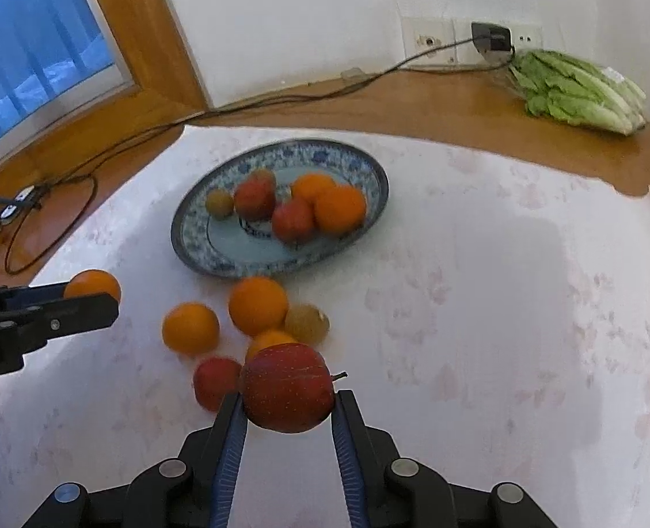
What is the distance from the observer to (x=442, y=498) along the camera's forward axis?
0.062 m

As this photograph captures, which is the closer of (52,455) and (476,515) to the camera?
(476,515)

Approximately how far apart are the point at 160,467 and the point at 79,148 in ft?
2.172

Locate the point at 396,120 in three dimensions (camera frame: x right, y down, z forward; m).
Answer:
(0.086, -0.171, 0.394)

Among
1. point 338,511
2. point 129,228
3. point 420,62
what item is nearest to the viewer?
point 338,511

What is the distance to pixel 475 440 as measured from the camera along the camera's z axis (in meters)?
0.149

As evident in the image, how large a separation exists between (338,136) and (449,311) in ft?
0.805

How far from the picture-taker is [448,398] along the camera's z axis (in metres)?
0.167

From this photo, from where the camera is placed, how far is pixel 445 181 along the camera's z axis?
0.288 metres

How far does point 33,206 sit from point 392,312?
624 mm

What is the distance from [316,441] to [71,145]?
655 mm

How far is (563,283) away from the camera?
19.9 centimetres

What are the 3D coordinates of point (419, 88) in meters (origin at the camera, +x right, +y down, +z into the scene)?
(0.140, -0.255, 0.458)

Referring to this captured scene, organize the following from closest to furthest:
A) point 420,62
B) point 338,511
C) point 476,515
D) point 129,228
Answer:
point 476,515, point 338,511, point 129,228, point 420,62

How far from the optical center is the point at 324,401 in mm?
107

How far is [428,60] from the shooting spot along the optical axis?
50.2 centimetres

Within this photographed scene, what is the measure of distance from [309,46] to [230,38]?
0.398ft

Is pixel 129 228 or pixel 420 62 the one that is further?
pixel 420 62

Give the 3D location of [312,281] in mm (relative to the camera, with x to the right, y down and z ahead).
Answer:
(-8, 11, 235)

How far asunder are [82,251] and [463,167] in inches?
15.17

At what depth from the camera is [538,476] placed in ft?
0.420

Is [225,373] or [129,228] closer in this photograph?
[225,373]

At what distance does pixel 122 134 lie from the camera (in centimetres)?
51.7
